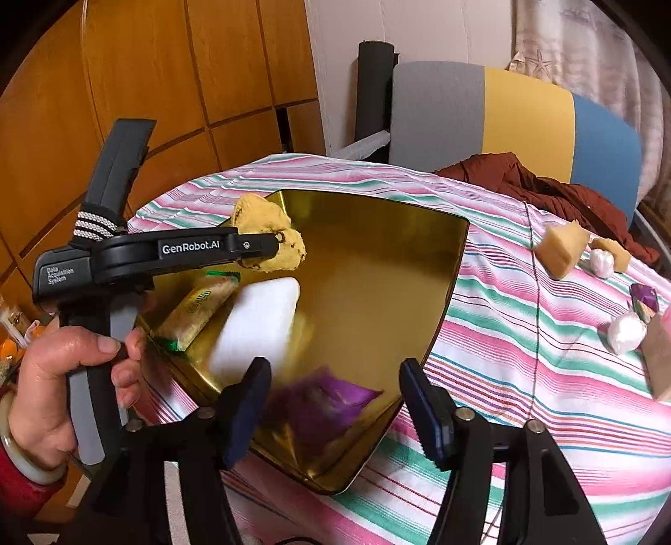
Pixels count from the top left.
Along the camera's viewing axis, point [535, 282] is 22.4 cm out.
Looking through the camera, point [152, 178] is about 58.9 cm away.
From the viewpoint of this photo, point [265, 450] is 14.9 cm away.
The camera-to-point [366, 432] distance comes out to 15.5 cm.
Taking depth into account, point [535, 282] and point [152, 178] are 92.7 cm apart.
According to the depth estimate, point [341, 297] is 24.8 cm from the camera.
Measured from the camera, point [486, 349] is 18.1 cm away.
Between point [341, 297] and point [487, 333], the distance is 14.0 cm.
